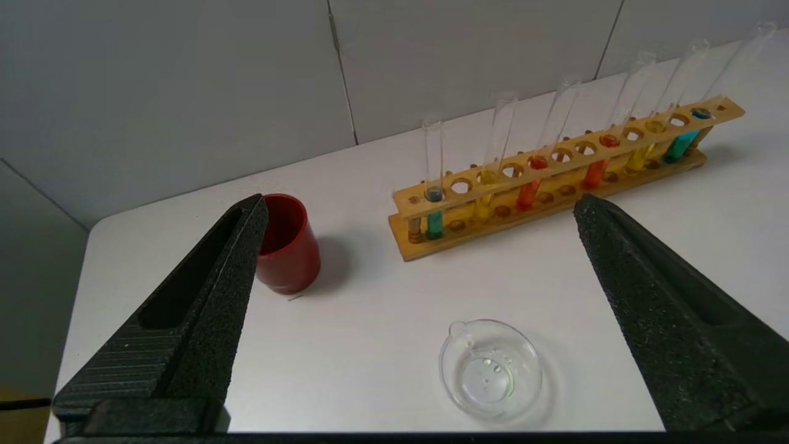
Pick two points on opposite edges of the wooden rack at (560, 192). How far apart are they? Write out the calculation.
Physical size ≈ 42.4 cm
Edges: (392, 229), (742, 115)
Apparent size = √((742 − 392)² + (229 − 115)²) = 368 px
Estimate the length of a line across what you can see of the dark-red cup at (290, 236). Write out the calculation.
Physical size ≈ 10.9 cm
Edges: (285, 293), (295, 197)
Apparent size = √((295 − 285)² + (293 − 197)²) = 97 px
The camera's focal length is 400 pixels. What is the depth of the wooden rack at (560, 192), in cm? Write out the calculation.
Depth = focal length × physical size ÷ apparent size = 400 × 42.4 ÷ 368 = 46.1 cm
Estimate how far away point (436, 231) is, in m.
0.459
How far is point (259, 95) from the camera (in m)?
0.496
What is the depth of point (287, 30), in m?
0.444
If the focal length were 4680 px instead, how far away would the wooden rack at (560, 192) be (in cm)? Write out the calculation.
Depth = focal length × physical size ÷ apparent size = 4680 × 42.4 ÷ 368 = 539.2 cm
